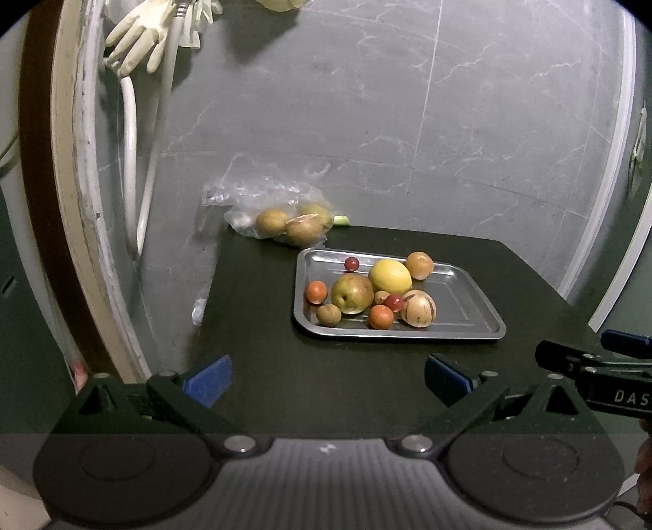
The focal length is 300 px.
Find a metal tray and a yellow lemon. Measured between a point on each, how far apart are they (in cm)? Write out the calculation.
Metal tray: at (467, 315), depth ≈ 43.0 cm
Yellow lemon: at (388, 274), depth ≈ 40.8 cm
Difference across the image ≈ 14.4 cm
Depth difference = 43.0 − 40.8 = 2.2 cm
Straight-line distance = √(difference across the image² + depth difference²) = √(14.4² + 2.2²) = 14.6 cm
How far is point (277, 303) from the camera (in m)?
0.40
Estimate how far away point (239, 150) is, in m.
0.52
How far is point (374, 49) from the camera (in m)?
0.44
